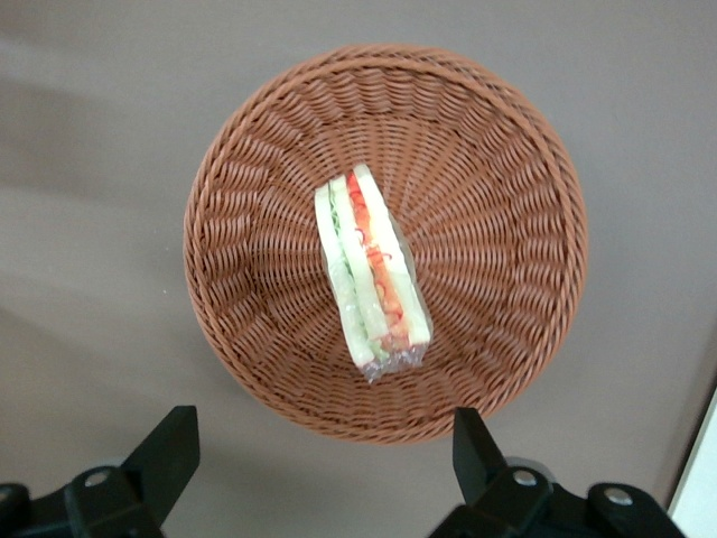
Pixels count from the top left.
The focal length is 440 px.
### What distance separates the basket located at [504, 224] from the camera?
about 34.7 cm

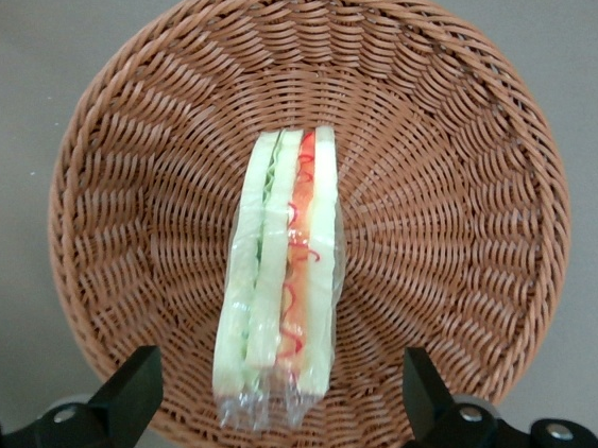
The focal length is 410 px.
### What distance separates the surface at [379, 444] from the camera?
about 25.2 cm

